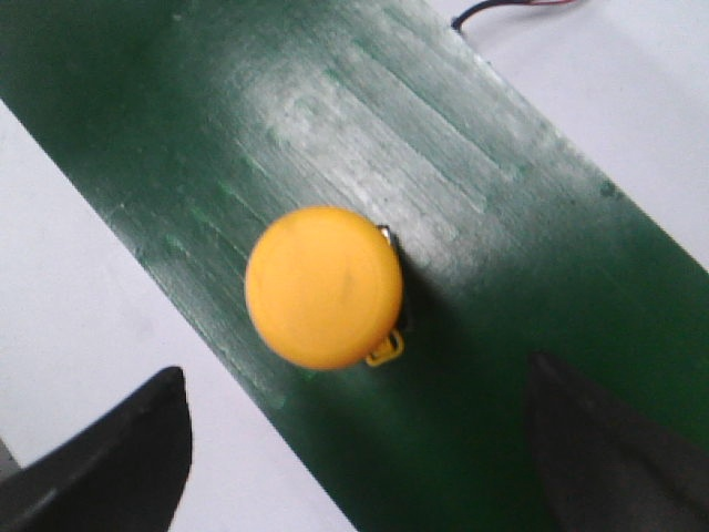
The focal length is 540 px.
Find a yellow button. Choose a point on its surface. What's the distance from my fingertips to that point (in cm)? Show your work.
Where the fingertips would meet: at (365, 403), depth ≈ 11.7 cm
Yellow button: at (324, 272), depth ≈ 12.8 cm
Ahead = object depth - fingertip depth = 12.8 - 11.7 = 1.1 cm
Right of the fingertips ≈ -0.9 cm
Down from the fingertips ≈ -2.7 cm
Straight-line distance = √(ahead² + right² + down²) = √(1.1² + (-0.9)² + (-2.7)²) = 3.1 cm
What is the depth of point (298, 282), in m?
0.13
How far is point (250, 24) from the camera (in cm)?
21.5
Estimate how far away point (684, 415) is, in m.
0.18
